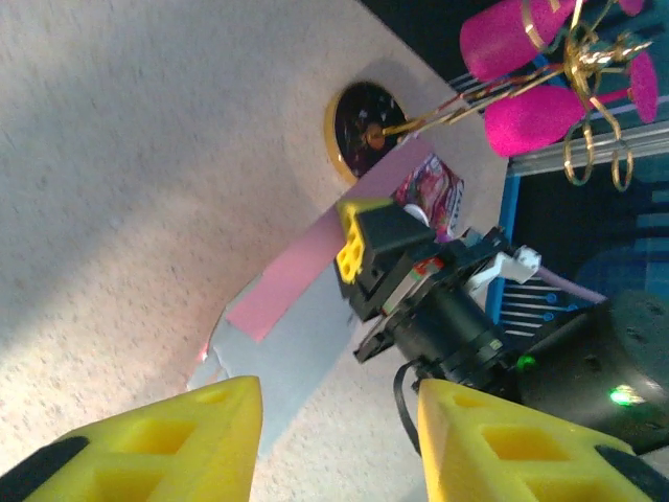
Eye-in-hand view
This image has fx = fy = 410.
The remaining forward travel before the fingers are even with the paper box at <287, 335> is 32.7 centimetres.
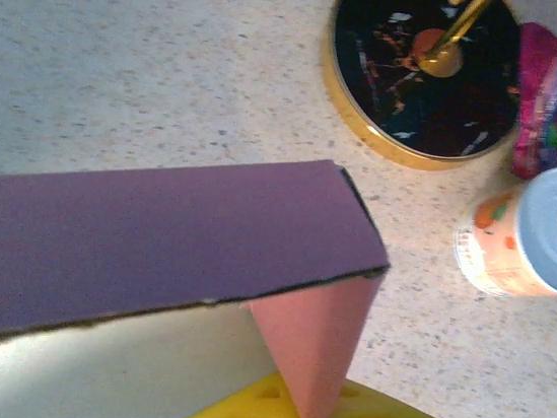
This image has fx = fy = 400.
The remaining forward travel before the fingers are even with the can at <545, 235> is 13.4 centimetres.
